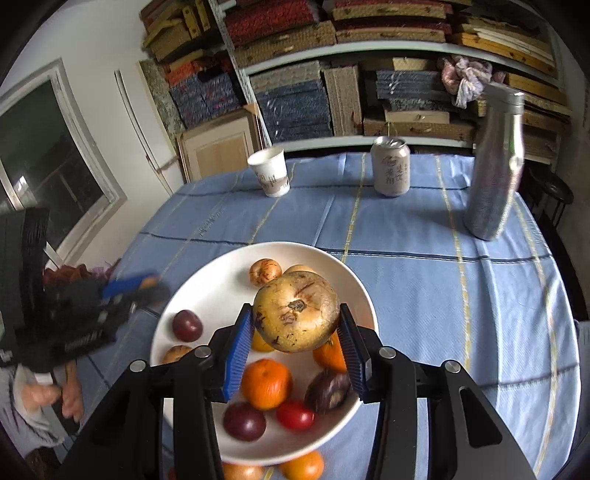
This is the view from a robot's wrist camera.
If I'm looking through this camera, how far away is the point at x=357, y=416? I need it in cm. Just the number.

16.1

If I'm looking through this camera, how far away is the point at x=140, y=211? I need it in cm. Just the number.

117.7

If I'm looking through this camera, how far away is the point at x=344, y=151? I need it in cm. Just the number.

118.1

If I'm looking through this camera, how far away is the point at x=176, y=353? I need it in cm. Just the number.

20.3

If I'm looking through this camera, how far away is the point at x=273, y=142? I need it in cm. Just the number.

126.7

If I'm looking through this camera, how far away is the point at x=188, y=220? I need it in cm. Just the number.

48.3

